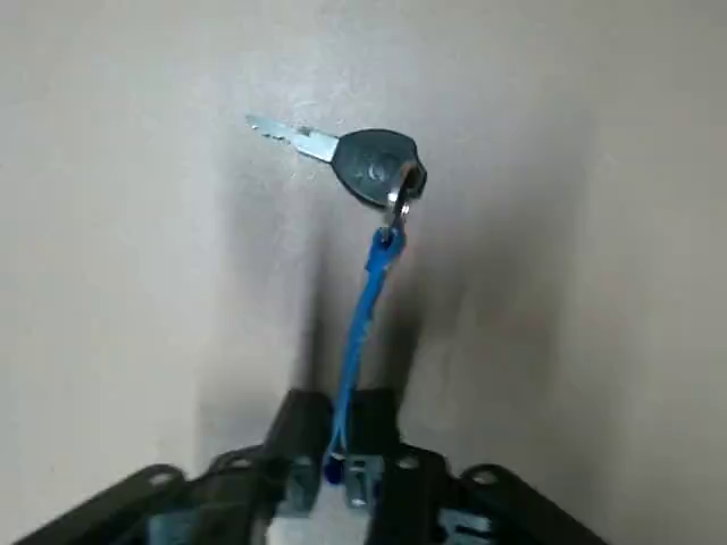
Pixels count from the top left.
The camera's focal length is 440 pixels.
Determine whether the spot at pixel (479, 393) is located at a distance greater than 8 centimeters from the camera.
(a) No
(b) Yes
(b) Yes

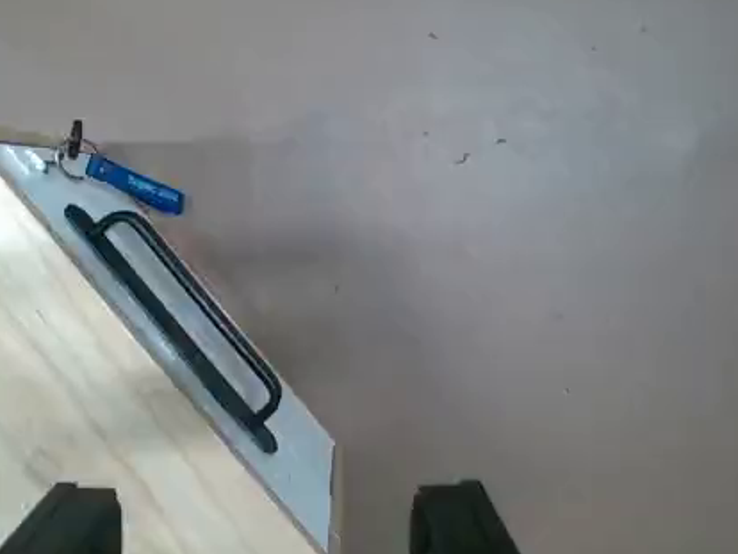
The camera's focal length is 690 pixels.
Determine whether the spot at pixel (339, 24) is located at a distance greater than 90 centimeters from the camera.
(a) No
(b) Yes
(a) No

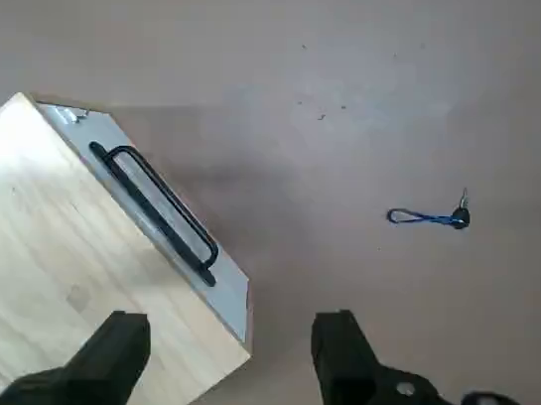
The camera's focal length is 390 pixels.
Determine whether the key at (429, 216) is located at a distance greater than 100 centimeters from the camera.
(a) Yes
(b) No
(b) No

